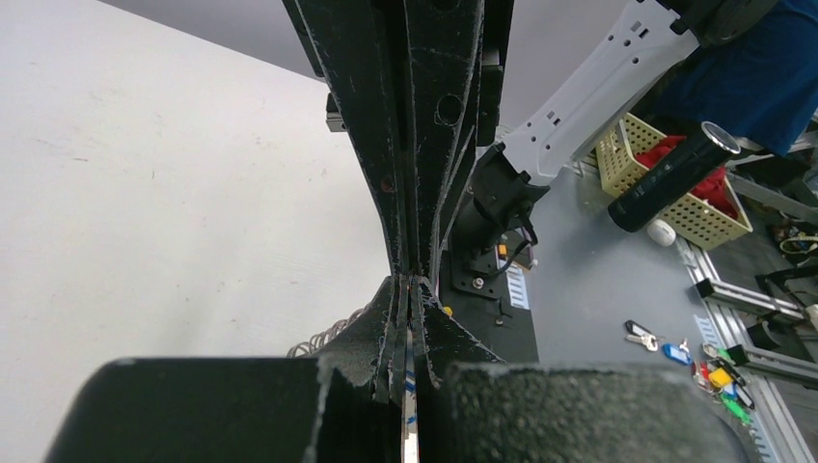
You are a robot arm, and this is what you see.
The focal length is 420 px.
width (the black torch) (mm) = 64
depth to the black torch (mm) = 621
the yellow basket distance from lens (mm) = 794
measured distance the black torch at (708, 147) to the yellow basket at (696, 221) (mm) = 226
